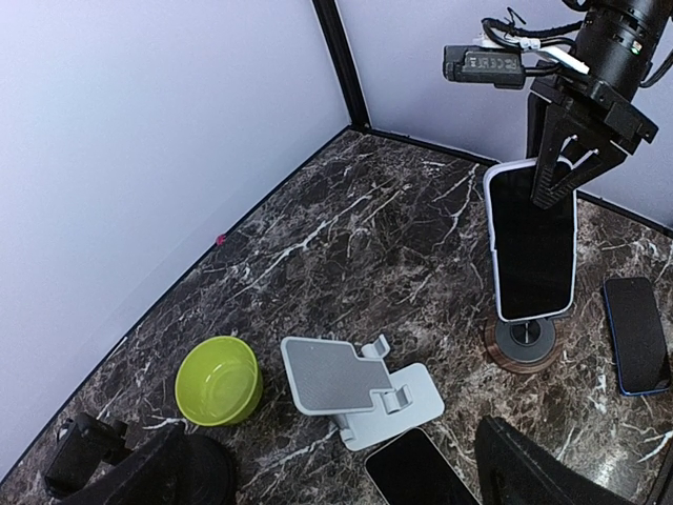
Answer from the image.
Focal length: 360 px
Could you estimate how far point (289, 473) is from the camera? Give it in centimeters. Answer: Roughly 33.9 centimeters.
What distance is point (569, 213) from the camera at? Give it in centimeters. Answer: Roughly 25.1 centimeters.
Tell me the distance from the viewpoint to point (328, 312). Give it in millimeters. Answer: Roughly 460 millimeters.
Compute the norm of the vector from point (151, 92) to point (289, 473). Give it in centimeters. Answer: Roughly 54.1 centimeters.
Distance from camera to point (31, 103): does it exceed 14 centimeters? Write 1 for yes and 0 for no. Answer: 1
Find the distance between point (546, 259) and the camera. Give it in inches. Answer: Roughly 10.8 inches.
